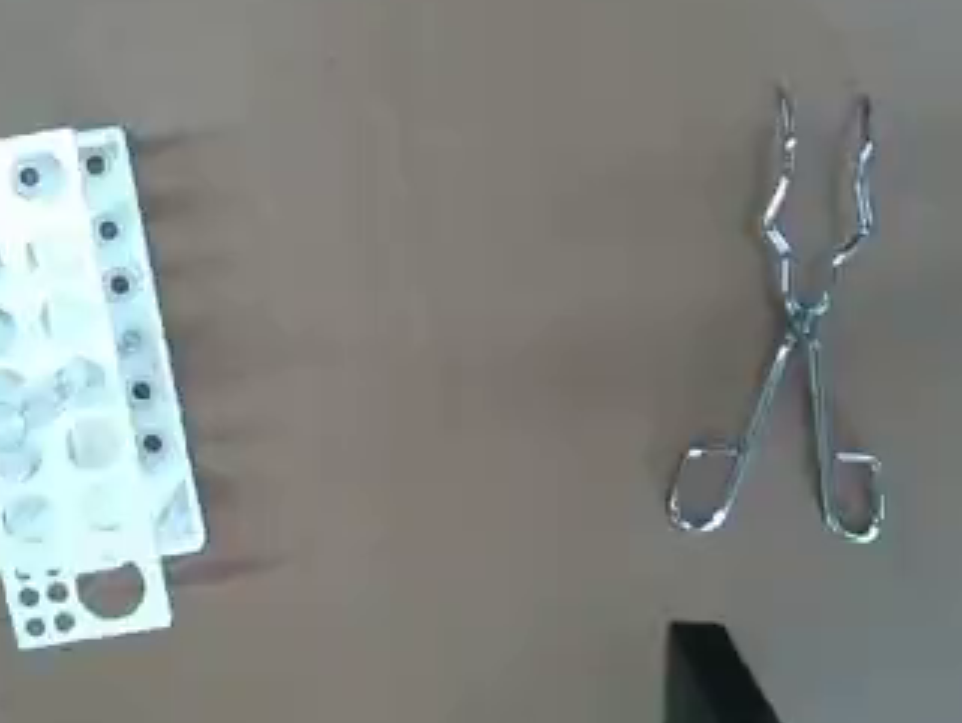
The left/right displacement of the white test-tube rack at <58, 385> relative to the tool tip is 0.14 meters to the left.
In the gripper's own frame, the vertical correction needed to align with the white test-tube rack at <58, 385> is 0.05 meters down.
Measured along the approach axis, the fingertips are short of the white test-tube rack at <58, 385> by 0.34 meters.
